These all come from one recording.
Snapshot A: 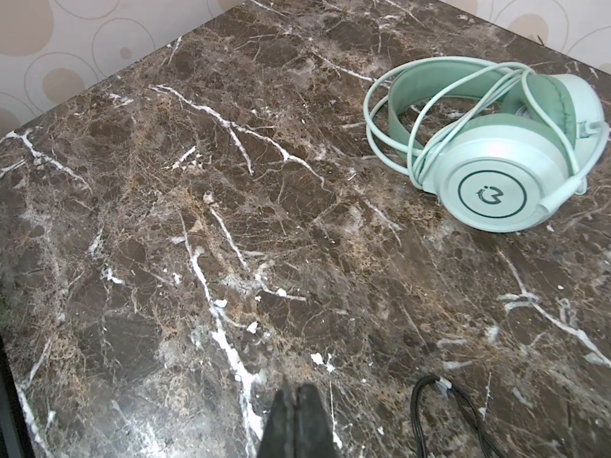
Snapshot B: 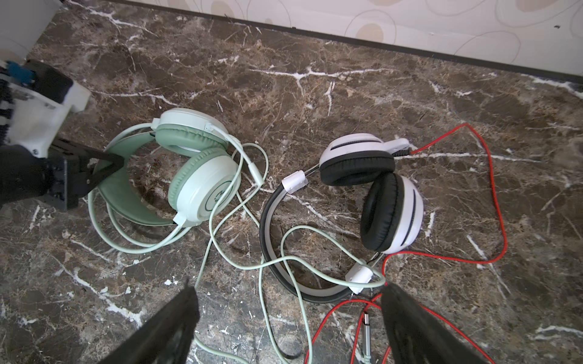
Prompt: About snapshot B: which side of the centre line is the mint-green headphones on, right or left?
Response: Left

